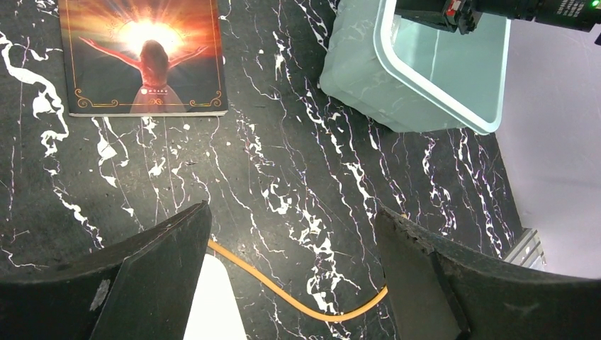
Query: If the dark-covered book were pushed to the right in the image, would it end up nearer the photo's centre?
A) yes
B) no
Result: A
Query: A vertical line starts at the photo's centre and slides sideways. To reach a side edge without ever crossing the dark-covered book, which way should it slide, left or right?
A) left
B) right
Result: B
